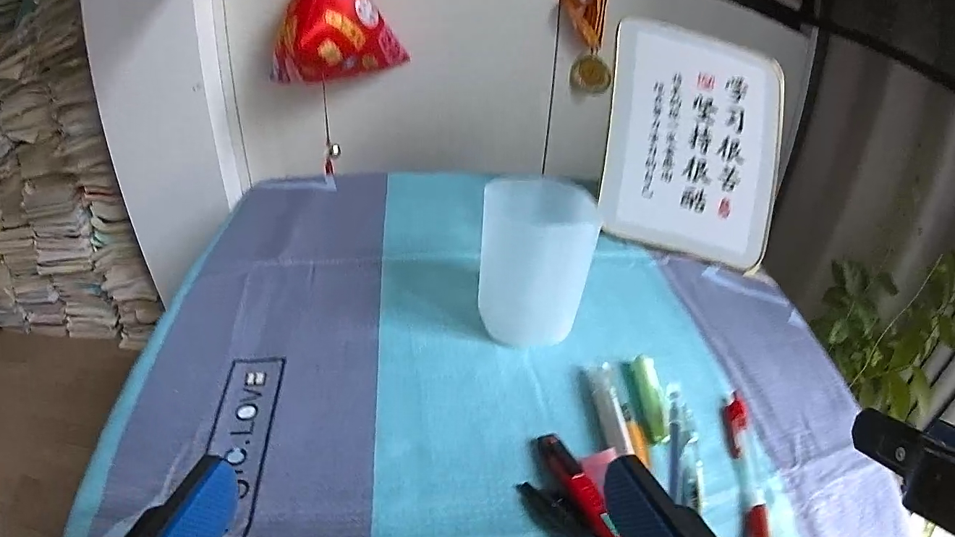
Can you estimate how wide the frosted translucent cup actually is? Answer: Looks like 2.7 in.
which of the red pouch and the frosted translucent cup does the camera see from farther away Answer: The red pouch is further.
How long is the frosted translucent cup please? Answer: around 4.5 in
